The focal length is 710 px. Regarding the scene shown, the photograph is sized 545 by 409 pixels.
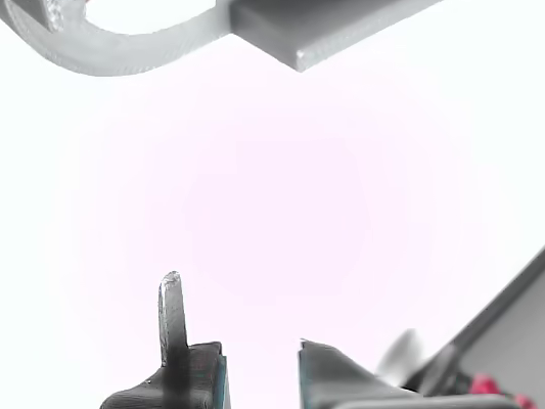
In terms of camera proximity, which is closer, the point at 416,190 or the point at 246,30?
the point at 246,30

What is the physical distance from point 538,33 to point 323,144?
0.557ft

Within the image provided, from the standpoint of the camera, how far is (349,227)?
12.78 inches

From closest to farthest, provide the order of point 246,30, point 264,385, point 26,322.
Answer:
point 246,30
point 26,322
point 264,385

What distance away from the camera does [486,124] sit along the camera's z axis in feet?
1.22

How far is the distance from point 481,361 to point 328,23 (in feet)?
2.05

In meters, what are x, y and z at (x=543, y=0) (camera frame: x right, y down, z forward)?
(0.147, -0.113, 0.343)

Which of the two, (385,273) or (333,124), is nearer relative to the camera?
(333,124)

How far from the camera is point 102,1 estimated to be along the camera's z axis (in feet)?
0.39

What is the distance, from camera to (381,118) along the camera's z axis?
296 millimetres

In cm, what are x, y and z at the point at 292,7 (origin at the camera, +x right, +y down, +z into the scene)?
(0.4, -4.0, 13.8)

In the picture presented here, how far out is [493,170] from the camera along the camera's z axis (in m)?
0.41

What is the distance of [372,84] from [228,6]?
0.14 meters

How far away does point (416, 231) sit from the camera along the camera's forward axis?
0.38 metres

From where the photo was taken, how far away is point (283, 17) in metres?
0.14

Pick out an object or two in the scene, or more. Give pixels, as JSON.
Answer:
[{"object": "white table", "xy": [276, 202]}]

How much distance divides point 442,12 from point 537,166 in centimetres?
22.9

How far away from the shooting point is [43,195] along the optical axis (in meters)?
0.18
